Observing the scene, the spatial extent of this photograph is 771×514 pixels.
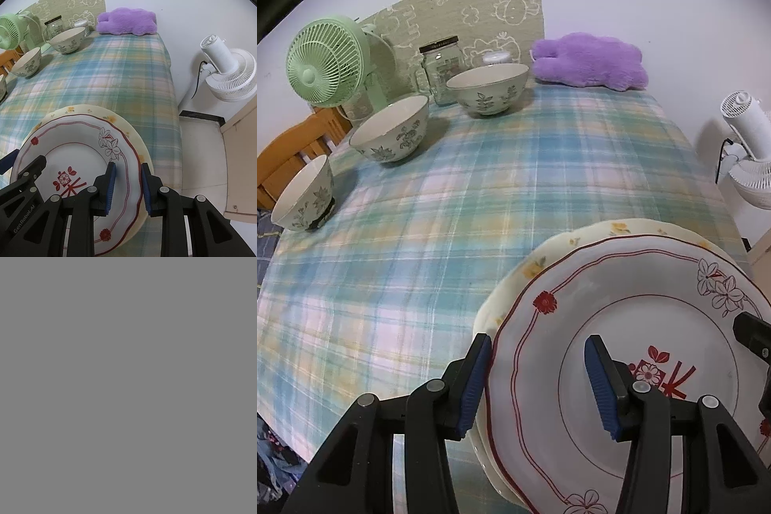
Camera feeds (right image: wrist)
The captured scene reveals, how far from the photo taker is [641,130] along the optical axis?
0.275 metres

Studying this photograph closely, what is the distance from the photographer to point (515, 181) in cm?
24.3

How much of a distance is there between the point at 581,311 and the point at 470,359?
0.066 metres

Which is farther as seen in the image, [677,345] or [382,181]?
[382,181]

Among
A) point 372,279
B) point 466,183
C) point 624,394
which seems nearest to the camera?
point 624,394

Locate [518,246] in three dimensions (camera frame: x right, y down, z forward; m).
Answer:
(0.004, -0.009, 0.202)

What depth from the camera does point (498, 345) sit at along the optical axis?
0.104 m

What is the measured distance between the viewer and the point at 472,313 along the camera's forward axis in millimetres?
178

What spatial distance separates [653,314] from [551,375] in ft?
0.230

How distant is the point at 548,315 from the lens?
0.385ft

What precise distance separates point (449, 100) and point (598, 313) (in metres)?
0.449

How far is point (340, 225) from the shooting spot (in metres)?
0.264

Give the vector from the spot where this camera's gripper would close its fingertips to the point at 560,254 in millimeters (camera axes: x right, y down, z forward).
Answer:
(14, -46, 6)

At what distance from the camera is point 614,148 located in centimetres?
25.7

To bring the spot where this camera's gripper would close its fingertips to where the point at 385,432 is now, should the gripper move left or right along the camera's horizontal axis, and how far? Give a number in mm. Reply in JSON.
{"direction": "left", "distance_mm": 57}

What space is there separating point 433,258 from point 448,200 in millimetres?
69

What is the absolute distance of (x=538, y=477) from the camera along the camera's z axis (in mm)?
67

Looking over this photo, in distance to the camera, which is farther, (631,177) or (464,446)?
(631,177)

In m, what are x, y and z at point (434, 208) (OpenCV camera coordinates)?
(-0.084, -0.051, 0.242)

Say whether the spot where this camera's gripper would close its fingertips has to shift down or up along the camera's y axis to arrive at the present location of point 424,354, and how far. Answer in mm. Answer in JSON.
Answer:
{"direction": "down", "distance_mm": 28}

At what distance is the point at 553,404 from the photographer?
0.318 ft

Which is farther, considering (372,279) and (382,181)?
(382,181)

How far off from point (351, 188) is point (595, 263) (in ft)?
1.184

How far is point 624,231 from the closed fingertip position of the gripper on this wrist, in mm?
81

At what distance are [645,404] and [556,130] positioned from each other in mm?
315

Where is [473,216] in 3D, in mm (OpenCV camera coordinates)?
(-38, -39, 227)

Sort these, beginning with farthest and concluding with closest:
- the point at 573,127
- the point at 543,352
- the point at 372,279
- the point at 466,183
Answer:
the point at 573,127
the point at 466,183
the point at 372,279
the point at 543,352
